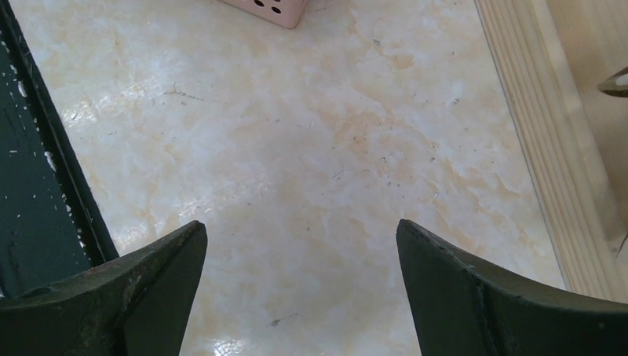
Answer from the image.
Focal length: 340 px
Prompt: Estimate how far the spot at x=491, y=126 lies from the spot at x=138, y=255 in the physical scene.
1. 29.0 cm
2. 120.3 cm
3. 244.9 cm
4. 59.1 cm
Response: 1. 29.0 cm

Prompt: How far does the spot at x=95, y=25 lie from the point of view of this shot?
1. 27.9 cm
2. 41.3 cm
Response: 1. 27.9 cm

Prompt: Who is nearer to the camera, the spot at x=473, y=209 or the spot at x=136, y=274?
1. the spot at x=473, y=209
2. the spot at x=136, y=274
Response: 2. the spot at x=136, y=274

